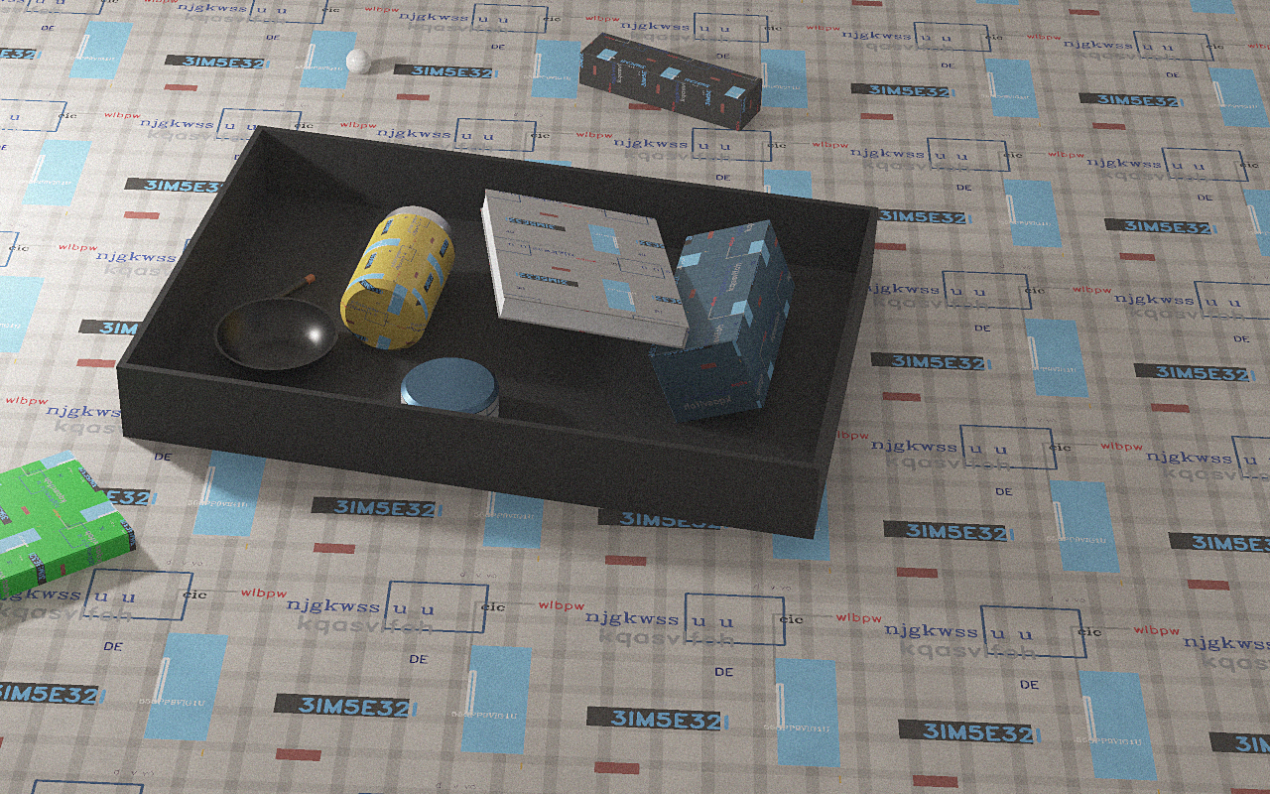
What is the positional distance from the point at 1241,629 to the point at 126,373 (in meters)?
0.947

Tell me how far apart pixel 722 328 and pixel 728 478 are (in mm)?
157

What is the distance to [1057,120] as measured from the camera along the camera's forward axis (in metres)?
2.817

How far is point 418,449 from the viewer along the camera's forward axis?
90.24 inches

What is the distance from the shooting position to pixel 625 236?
2478 millimetres

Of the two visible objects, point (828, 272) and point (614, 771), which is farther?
point (828, 272)

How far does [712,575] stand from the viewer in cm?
222.8

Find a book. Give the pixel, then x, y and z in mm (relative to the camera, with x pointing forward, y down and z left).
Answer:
(581,269), at (2385, -111, 46)

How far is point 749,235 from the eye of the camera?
96.64 inches

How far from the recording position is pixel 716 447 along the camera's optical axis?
92.84 inches

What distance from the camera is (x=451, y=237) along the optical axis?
2511mm

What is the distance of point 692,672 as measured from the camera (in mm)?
2135

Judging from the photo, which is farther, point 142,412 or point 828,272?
point 828,272

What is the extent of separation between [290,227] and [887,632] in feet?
2.515

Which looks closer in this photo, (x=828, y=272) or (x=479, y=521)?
(x=479, y=521)

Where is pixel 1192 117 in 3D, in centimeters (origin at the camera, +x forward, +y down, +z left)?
(283.1, -29.0, -57.8)

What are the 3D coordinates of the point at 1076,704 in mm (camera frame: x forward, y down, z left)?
(2120, 239, -343)

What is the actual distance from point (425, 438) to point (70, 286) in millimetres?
442
